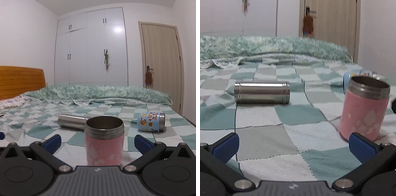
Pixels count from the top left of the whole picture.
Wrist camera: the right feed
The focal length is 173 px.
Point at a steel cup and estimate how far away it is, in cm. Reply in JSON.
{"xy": [261, 92], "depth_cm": 45.8}
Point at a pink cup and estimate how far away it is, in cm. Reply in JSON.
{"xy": [364, 108], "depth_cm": 26.5}
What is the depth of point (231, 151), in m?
0.124
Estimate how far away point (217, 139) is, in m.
0.285
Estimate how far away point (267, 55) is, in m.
1.034
